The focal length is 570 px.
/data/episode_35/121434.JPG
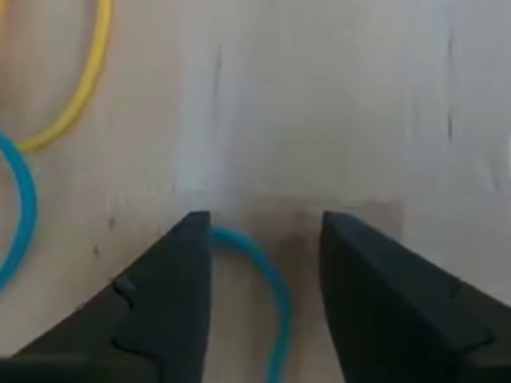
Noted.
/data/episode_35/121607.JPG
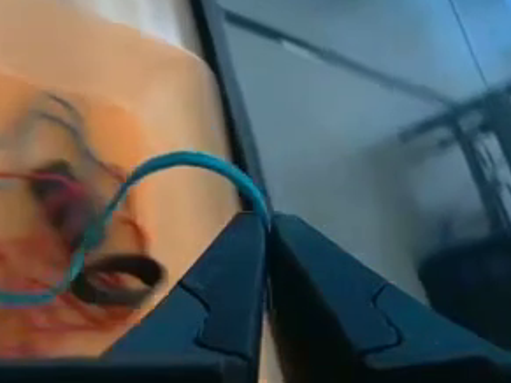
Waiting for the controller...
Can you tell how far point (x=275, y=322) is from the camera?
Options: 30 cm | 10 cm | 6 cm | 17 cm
10 cm
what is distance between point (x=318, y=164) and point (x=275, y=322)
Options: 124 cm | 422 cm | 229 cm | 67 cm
229 cm
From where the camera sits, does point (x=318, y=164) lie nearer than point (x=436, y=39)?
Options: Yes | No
Yes
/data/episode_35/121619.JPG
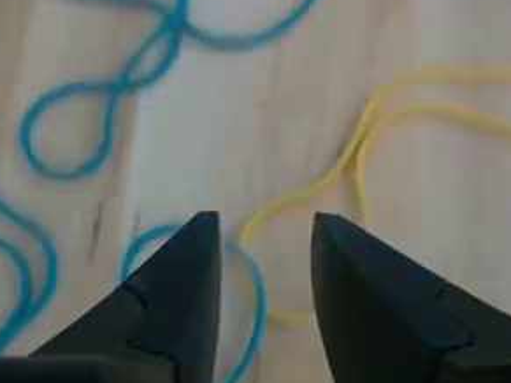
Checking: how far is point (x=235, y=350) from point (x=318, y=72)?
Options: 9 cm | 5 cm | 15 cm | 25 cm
9 cm
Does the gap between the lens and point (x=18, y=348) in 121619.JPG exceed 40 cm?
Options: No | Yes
No
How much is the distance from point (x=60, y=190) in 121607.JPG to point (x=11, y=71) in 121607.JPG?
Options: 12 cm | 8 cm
8 cm
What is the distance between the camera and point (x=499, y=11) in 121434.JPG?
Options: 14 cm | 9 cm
9 cm
